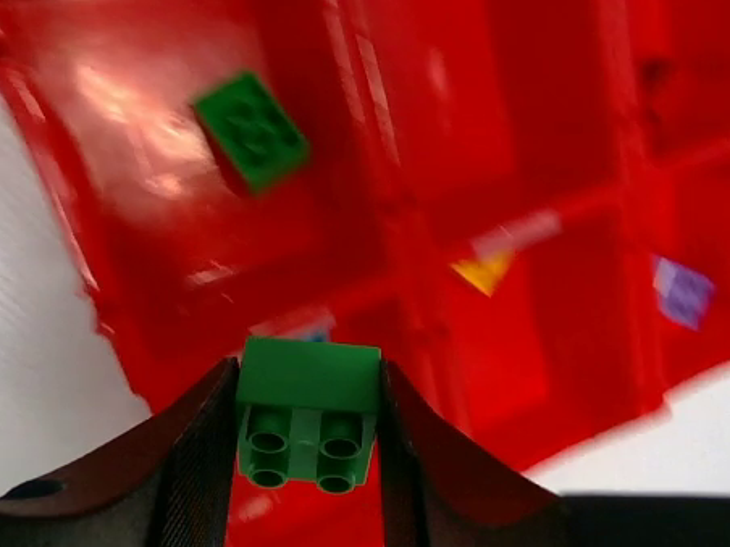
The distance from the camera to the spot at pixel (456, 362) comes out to 281 millimetres.
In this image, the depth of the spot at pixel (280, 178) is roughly 295 millimetres.
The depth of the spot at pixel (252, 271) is 301 millimetres.
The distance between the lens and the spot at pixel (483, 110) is 342 millimetres.
